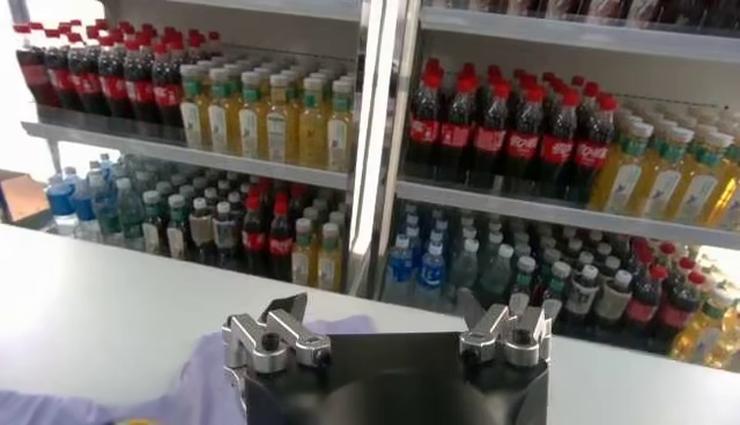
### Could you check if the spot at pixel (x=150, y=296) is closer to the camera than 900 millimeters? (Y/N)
Y

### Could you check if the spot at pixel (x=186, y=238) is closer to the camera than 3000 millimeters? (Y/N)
Y

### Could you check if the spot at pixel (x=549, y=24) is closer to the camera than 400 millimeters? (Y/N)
N

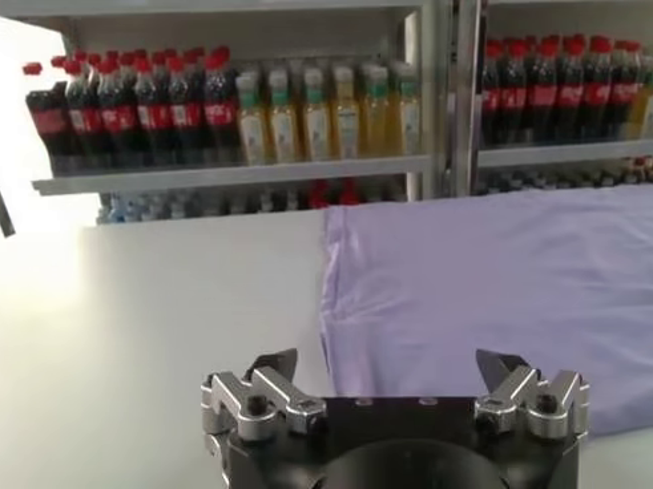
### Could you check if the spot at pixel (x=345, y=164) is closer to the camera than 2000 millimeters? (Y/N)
Y

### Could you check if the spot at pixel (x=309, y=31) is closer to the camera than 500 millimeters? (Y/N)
N

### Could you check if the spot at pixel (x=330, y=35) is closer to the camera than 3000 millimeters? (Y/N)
Y

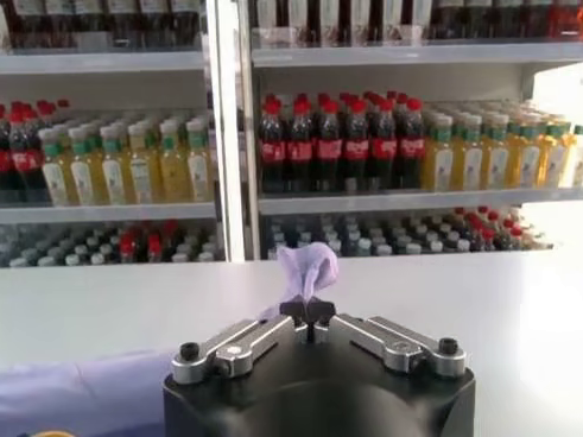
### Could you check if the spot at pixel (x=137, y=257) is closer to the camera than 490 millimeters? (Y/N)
N

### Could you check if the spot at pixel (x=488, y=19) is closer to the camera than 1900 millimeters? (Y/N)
Y

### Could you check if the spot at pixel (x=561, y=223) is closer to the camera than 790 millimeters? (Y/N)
N

